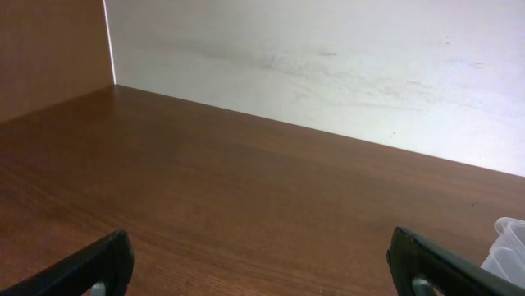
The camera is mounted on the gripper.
How far in front of the end effector tip, along its axis, is the container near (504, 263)? Roughly is fine.
Around 4 in to go.
Compute the lateral displacement of the container from the center of the fingertips. Roughly is fine.
9 in right, roughly.
